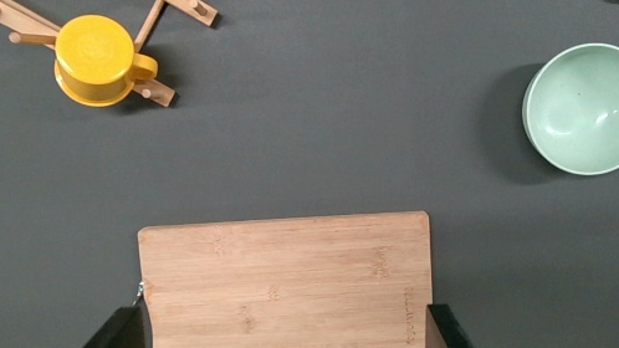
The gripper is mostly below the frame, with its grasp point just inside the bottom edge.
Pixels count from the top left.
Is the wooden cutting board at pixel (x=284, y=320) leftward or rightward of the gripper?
left
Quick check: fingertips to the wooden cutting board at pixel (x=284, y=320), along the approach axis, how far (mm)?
375
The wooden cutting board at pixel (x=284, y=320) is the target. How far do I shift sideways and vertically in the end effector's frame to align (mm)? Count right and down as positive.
(-28, 161)
